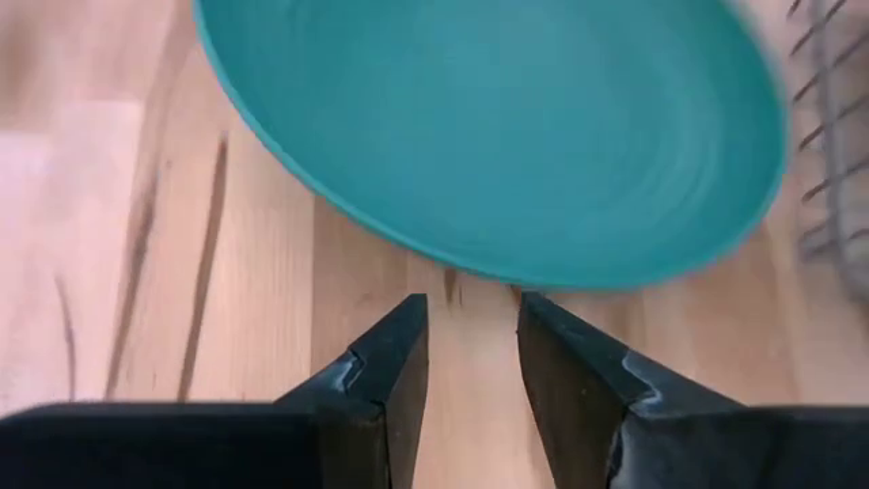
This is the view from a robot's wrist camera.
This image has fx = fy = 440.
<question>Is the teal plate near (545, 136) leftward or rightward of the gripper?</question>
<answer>Right.</answer>
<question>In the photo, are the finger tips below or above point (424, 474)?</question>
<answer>Above.</answer>
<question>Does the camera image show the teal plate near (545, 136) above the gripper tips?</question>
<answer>Yes.</answer>
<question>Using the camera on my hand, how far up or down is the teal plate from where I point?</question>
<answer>Up by 1.3 in.</answer>
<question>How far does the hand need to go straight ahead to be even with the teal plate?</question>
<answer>About 4.7 in.</answer>
